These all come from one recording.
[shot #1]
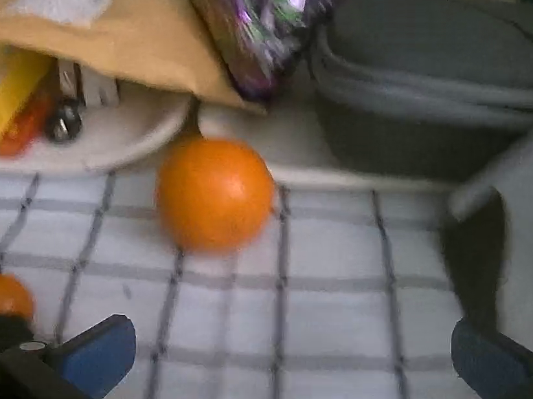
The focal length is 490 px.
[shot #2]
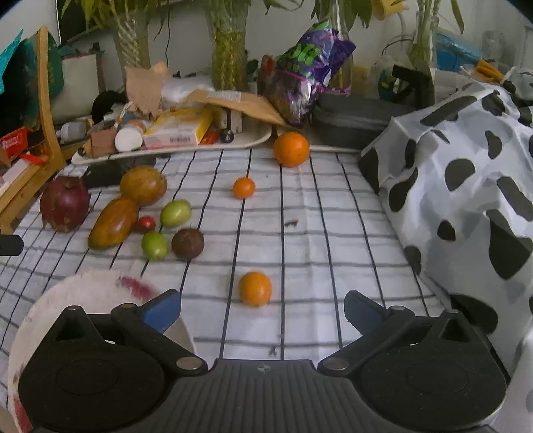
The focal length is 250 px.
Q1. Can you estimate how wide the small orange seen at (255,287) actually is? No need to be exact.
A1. Approximately 3 centimetres.

